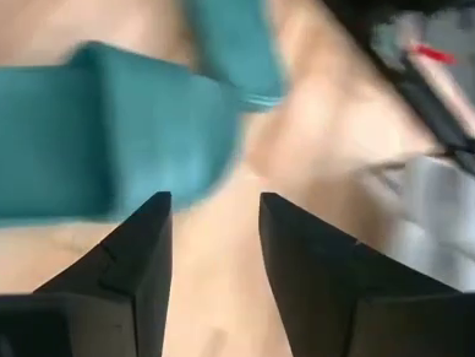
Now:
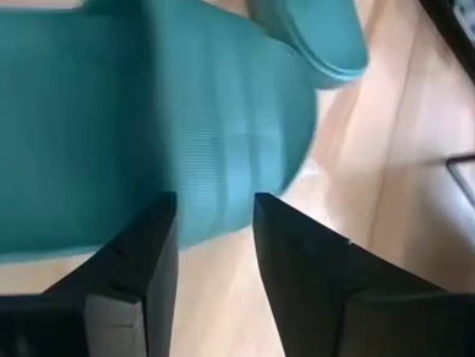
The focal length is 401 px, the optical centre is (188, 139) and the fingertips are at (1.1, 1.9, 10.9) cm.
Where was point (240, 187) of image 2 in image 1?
[171, 182]
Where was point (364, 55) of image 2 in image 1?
[285, 86]
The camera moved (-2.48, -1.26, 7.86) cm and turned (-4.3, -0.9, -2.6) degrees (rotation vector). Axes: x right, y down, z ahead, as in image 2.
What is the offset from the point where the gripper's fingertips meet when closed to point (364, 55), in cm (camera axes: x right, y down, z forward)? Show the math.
In image 1: (285, 86)
Lens distortion: small
Without the rotation = (285, 86) rotated by (4.3, 0.9, 2.6) degrees = (296, 59)
Shift in x = 296 - 364 = -68 px
Pixels from centre = 296 - 188 = 108 px
Depth = (focal length · move right - pixels from centre · move ahead) / shift = (401 · (-2.48) - 108 · 7.86) / (-68) = (-994.48 - 848.88) / (-68) = -1843.36 / (-68) = 27.1 cm
Right of the camera = (x - centre x) · depth / focal length = (364 - 188) · 27.1 / 401 = 11.9 cm
Down from the camera = (y - centre y) · depth / focal length = (55 - 139) · 27.1 / 401 = -5.7 cm
Offset = (right, down, depth) - fingertips = (11.9, -5.7, 27.1) - (1.1, 1.9, 10.9) = (10.8, -7.6, 16.2) cm
Would the fingertips close on that exact spot? no
